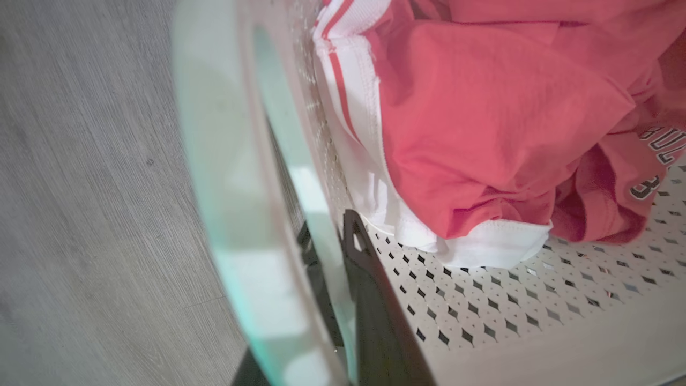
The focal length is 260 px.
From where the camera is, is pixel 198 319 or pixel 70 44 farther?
pixel 198 319

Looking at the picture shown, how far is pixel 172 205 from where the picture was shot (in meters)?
0.381

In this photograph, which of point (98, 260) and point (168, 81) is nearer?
point (168, 81)

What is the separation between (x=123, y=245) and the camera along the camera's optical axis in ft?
1.280

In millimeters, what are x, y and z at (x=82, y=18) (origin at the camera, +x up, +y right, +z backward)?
(230, -323, -299)

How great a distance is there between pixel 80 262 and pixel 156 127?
25.4 cm

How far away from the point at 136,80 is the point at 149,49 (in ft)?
0.140

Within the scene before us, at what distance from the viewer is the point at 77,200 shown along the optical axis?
36.3 cm

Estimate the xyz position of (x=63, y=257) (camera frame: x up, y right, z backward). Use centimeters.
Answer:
(-8.4, -43.3, -38.4)

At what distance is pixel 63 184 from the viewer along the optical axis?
1.161 ft

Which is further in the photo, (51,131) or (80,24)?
(51,131)

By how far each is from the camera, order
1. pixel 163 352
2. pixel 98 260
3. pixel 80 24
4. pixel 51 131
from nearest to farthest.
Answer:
pixel 80 24
pixel 51 131
pixel 98 260
pixel 163 352

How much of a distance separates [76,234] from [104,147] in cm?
14.6

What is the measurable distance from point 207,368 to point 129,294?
7.76 inches

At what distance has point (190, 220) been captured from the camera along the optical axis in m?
0.390

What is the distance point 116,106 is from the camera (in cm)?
33.6

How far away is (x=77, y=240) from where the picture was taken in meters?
0.379

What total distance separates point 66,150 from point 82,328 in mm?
306

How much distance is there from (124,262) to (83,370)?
25.7cm

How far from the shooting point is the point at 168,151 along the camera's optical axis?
360 mm

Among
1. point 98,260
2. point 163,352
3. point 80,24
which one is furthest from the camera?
point 163,352

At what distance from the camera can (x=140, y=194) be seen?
0.371 metres

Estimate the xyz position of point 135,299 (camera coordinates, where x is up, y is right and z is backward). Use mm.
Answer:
(-159, -342, -419)
